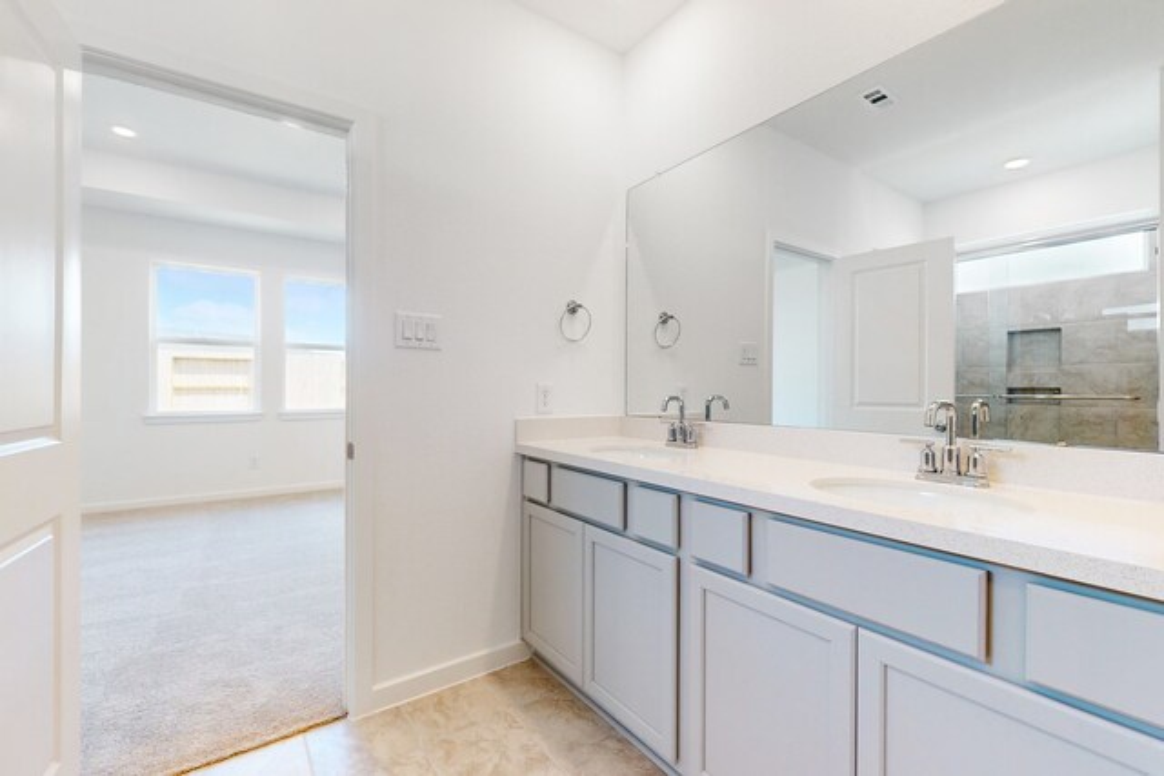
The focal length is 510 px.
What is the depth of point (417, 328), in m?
1.81
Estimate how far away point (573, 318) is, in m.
2.21
